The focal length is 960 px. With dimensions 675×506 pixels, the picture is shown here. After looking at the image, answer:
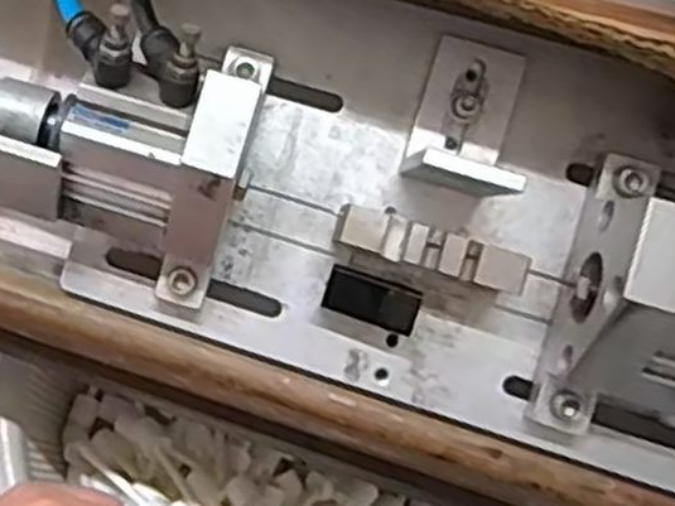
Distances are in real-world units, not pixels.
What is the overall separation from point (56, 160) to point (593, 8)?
0.192 m

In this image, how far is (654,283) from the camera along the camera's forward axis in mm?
356

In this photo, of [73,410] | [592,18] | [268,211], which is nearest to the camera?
[592,18]

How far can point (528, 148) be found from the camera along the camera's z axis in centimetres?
42.3

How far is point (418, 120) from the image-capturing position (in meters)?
0.414

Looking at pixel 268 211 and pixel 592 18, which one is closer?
pixel 592 18

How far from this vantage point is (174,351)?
41.7 centimetres

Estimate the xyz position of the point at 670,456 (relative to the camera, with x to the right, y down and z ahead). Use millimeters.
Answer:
(127, 78, 434)

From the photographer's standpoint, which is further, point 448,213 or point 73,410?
point 73,410

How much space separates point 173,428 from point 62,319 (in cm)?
25.2

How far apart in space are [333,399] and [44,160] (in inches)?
6.29

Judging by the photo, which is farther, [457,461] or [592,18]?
[457,461]

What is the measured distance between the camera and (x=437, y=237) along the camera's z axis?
38.9 centimetres

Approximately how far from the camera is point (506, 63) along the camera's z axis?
41.6cm

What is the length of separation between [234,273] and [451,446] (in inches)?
4.46

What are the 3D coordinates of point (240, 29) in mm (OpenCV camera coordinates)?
(-42, -97, 412)

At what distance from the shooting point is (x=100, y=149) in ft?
1.141

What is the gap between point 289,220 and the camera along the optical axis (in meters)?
0.415

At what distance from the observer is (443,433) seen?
0.429 metres

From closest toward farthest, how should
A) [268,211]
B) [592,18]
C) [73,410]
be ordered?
[592,18] → [268,211] → [73,410]

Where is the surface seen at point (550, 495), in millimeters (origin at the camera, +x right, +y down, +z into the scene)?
(82, 96, 431)

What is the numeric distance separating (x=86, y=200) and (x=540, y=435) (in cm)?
20.6

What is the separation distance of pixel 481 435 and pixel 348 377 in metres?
0.059
